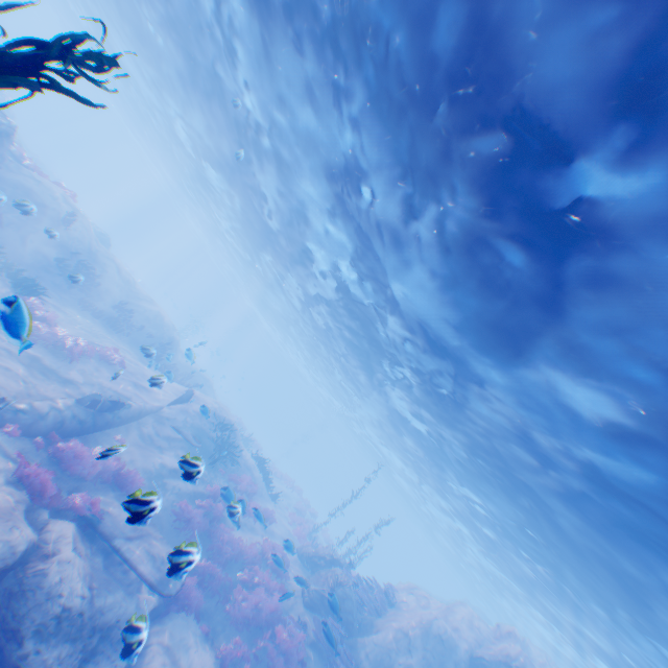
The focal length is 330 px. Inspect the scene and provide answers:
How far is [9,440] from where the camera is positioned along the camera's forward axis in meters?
8.80

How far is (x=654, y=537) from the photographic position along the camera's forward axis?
1009cm

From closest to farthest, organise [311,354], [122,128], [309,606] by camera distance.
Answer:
[309,606] < [311,354] < [122,128]

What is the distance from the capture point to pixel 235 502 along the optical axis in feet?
31.9

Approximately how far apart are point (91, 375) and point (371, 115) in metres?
14.9

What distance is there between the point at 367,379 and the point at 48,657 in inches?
853

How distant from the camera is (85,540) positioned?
9.01m

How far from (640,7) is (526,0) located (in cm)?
162

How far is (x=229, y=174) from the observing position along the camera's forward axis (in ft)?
79.3

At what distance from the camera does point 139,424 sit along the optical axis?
48.3 ft

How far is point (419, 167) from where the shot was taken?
901 cm

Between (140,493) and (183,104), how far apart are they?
27.3m

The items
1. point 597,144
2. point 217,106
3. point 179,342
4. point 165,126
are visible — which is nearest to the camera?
point 597,144

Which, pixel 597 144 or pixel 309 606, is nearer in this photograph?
pixel 597 144

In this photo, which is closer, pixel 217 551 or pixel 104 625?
pixel 104 625

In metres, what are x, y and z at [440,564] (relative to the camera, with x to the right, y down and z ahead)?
(20.40, 43.88, 63.69)

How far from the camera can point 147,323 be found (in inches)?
920

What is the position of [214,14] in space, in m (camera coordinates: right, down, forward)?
(-4.59, -12.28, 12.82)

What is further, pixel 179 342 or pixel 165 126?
pixel 165 126

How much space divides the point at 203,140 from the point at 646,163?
2659 centimetres

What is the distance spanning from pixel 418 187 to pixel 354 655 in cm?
1822

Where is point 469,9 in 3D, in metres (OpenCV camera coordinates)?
(2.38, -5.71, 5.89)

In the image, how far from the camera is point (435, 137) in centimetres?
801
